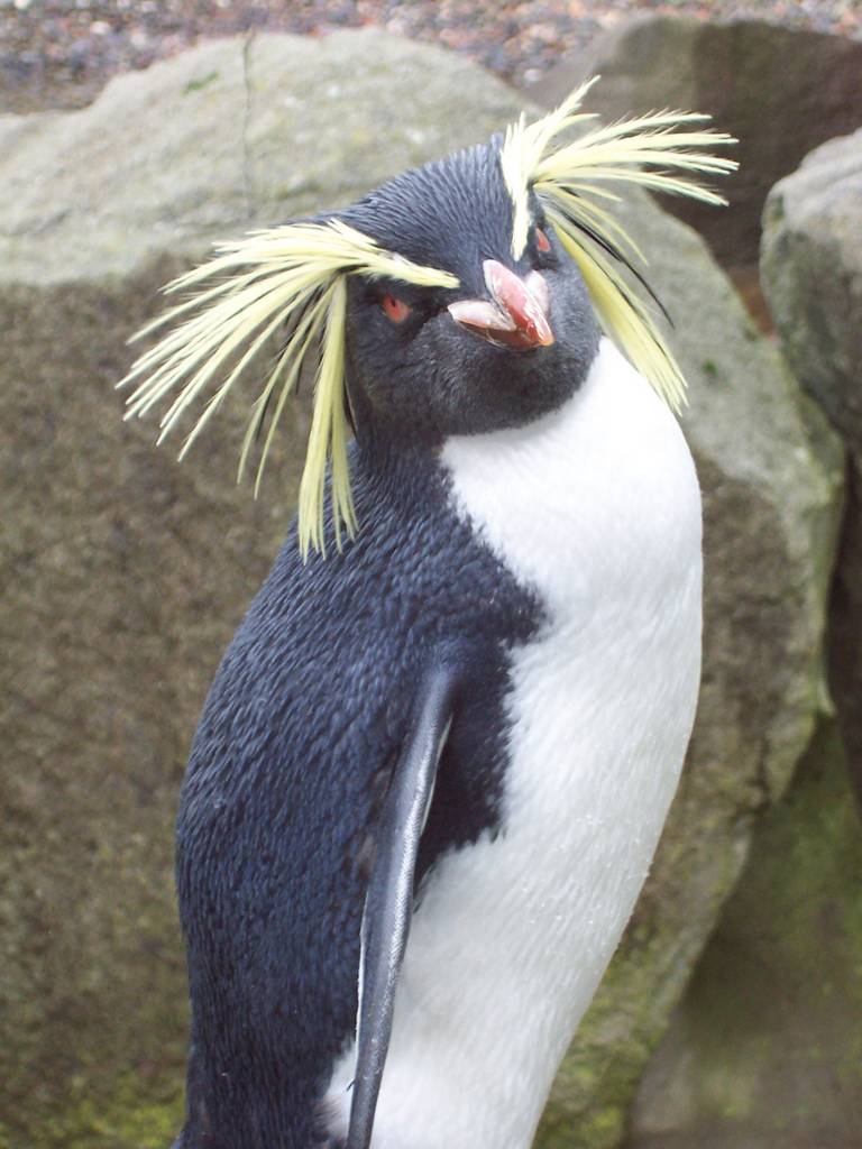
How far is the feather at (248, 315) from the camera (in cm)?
120.0
